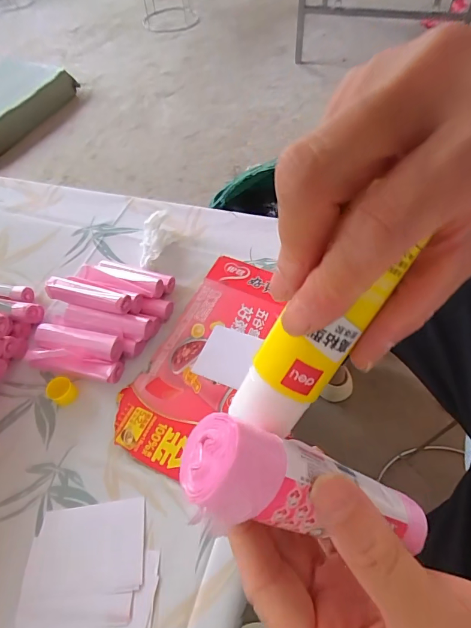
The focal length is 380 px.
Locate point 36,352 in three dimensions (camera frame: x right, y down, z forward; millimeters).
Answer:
(-257, 50, 496)

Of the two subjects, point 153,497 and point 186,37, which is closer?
point 153,497

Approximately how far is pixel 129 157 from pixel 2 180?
0.839m

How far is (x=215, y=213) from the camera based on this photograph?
678mm

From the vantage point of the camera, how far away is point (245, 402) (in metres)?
0.163

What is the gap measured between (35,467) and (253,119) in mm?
1585

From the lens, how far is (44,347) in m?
0.511

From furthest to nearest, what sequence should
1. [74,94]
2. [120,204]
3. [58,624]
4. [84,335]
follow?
[74,94] > [120,204] > [84,335] > [58,624]

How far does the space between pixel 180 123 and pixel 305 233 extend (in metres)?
1.732

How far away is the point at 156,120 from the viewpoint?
1.673 metres

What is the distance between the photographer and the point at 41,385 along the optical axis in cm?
50.6

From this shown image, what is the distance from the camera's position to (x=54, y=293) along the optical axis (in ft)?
1.715

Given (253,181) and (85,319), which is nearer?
(85,319)

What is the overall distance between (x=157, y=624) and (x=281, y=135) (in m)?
1.541

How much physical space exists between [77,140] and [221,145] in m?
0.596

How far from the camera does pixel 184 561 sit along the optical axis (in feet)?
1.275

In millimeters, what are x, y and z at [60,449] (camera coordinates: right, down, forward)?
(-208, 161, 457)

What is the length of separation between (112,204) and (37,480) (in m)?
0.470

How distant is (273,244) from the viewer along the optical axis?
63.4cm

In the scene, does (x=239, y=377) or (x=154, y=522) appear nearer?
(x=154, y=522)

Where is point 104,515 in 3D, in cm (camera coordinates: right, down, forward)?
(-14.2, 21.8, 41.7)

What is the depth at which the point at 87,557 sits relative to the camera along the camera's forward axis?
394 mm

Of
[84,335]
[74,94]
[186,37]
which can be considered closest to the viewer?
[84,335]
